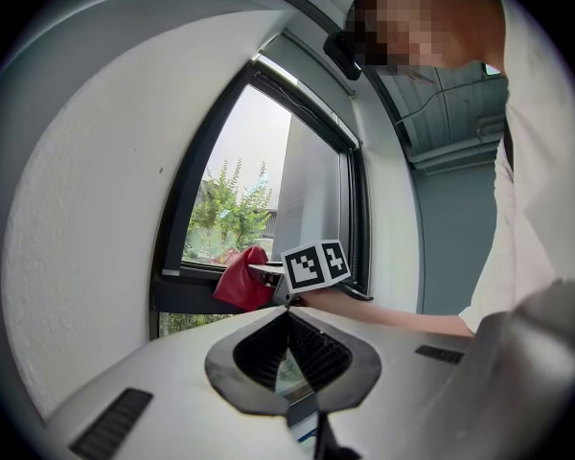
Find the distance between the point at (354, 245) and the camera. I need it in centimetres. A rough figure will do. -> about 64 centimeters
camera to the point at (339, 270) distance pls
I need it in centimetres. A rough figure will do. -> about 20 centimeters
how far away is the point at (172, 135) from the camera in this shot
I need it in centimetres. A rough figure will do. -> about 17 centimeters
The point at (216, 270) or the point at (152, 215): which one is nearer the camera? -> the point at (152, 215)
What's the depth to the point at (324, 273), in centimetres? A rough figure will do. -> about 18 centimeters
